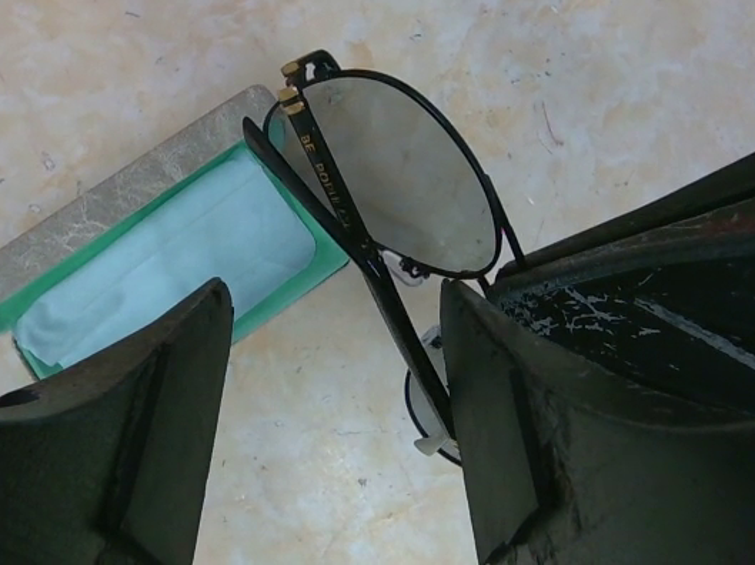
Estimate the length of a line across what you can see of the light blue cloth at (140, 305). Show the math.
True size ≈ 13.2 cm
Edge pixels: (61, 365), (281, 200)
Size in the image = √((281 - 61)² + (365 - 200)²) = 275 px
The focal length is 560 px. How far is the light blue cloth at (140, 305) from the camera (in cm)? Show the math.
Depth = focal length × true size / size in the image = 560 × 13.2 / 275 = 26.9 cm
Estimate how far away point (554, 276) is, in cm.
12.0
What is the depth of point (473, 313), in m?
0.118
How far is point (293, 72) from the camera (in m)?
0.112
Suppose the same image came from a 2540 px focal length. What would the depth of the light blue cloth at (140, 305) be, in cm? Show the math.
Depth = focal length × true size / size in the image = 2540 × 13.2 / 275 = 121.9 cm
